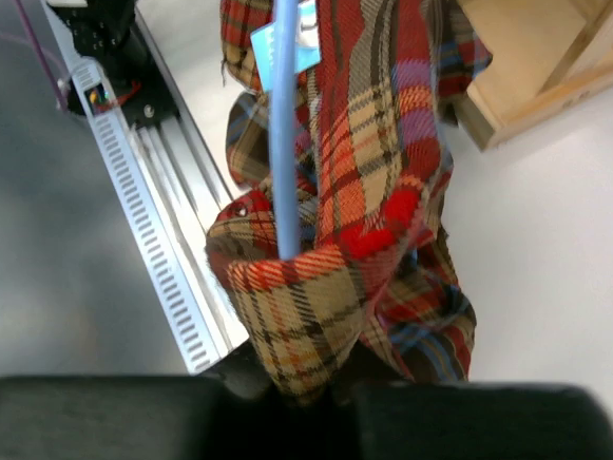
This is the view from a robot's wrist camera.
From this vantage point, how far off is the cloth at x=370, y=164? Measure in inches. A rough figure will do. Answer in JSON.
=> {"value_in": 3}
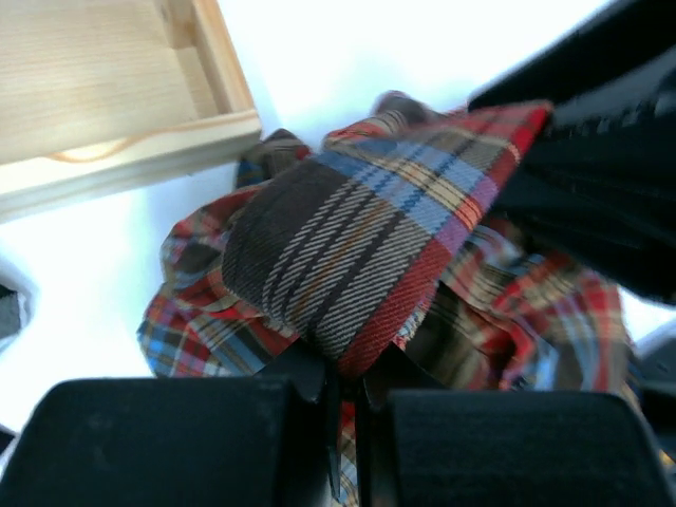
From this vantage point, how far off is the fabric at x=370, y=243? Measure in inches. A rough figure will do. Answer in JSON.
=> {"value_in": 3}
